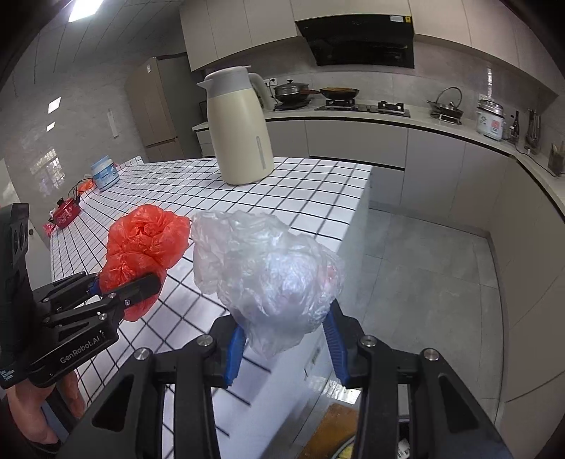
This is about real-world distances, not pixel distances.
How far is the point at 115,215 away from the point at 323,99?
1978 mm

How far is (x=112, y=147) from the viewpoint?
6.055ft

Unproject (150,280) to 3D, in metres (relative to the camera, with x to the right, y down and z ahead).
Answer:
(-0.102, 0.028, 0.139)

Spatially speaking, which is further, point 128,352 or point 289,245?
point 128,352

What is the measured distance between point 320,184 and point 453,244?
1485 mm

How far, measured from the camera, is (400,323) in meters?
0.968

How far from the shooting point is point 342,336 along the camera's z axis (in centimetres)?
7.9

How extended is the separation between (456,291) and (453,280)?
86mm

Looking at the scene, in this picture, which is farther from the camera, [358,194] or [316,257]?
[358,194]

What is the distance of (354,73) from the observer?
138.1 centimetres

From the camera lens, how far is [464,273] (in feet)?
3.527

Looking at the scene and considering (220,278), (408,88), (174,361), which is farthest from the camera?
(408,88)

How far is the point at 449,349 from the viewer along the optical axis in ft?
2.558

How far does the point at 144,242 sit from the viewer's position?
14.6cm

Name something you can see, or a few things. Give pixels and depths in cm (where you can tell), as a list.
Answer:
- crumpled clear plastic bag (268, 268)
- blue label (104, 174): 74.0 cm
- small red kettle (65, 212)
- grey tiled floor (424, 275): 114.7 cm

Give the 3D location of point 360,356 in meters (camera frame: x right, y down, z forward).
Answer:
(0.028, 0.042, 0.070)

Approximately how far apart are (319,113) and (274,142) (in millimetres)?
483

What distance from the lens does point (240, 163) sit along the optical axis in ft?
1.367
